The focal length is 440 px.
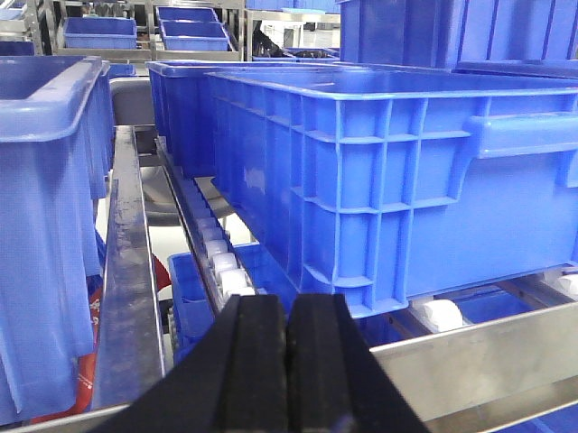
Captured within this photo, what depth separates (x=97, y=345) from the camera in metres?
0.27

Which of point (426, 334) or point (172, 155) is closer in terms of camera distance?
point (426, 334)

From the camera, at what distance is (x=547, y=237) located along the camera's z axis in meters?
0.38

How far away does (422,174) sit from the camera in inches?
12.20

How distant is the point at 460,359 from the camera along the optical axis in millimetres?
301

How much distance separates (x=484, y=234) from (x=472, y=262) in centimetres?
2.5

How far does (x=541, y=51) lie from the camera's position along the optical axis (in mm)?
836

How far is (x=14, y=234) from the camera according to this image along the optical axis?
0.672 ft

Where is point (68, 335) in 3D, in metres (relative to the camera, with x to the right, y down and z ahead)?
(-0.111, 0.074, 0.238)

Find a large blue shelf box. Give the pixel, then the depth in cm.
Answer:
(406, 172), 30.4 cm

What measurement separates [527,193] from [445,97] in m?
0.13

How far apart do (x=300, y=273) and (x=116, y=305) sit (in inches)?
5.43

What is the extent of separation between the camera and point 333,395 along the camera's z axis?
7.2cm

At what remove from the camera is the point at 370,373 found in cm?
7.9

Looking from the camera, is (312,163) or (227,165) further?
(227,165)

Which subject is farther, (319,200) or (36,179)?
(319,200)

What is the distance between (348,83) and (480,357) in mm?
513

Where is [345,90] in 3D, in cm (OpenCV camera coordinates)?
(11.0, -17.3, 73.0)
